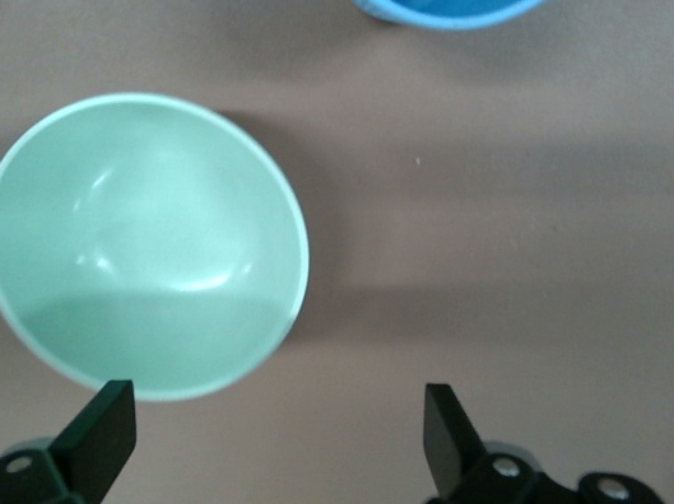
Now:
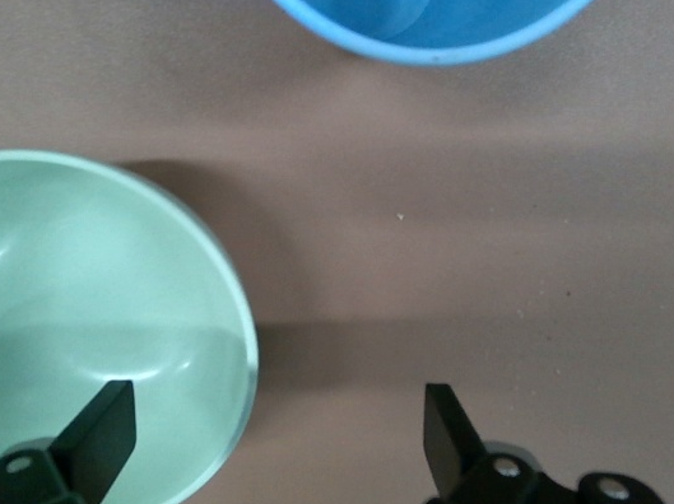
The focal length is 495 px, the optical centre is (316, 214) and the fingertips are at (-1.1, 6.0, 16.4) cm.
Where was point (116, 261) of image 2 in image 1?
[197, 191]
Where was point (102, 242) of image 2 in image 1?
[183, 173]
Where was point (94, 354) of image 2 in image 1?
[168, 267]
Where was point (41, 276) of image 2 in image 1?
[133, 198]
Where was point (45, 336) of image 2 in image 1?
[131, 249]
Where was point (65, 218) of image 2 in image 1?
[156, 152]
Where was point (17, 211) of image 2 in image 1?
[120, 144]
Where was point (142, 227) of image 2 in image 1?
[221, 162]
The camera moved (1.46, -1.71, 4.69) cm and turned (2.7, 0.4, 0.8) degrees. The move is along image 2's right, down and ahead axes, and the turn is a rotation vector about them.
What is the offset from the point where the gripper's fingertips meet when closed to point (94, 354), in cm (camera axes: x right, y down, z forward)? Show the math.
Match in image 1: (168, 267)
Lens distortion: small
Corrected for the turn = (168, 267) rotated by (-2.7, -0.4, -0.8) degrees = (164, 293)
Parallax in x = 164 - 94 = 70 px
Pixels from centre = 164 - 316 = -152 px
Depth = (focal length * move right - pixels from centre * move ahead) / parallax = (495 * 1.46 - (-152) * 4.69) / 70 = (722.7 - (-712.88)) / 70 = 1435.58 / 70 = 20.5 cm
Right of the camera = (x - centre x) * depth / focal length = (94 - 316) * 20.5 / 495 = -9.2 cm
Down from the camera = (y - centre y) * depth / focal length = (354 - 214) * 20.5 / 495 = 5.8 cm
From the fingertips = (right, down, depth) - fingertips = (-9.2, 5.8, 20.5) - (-1.1, 6.0, 16.4) = (-8.1, -0.2, 4.1) cm
Would the fingertips close on that exact spot? no
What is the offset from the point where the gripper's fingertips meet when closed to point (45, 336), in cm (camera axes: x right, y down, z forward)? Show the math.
Match in image 1: (131, 249)
Lens distortion: small
Corrected for the turn = (131, 249) rotated by (-2.7, -0.4, -0.8) degrees = (127, 275)
Parallax in x = 127 - 45 = 82 px
Pixels from centre = 127 - 316 = -189 px
Depth = (focal length * move right - pixels from centre * move ahead) / parallax = (495 * 1.46 - (-189) * 4.69) / 82 = (722.7 - (-886.41)) / 82 = 1609.11 / 82 = 19.6 cm
Right of the camera ≈ -10.9 cm
Down from the camera ≈ 4.9 cm
From the fingertips = (right, down, depth) - fingertips = (-10.9, 4.9, 19.6) - (-1.1, 6.0, 16.4) = (-9.8, -1.1, 3.2) cm
Would the fingertips close on that exact spot? no
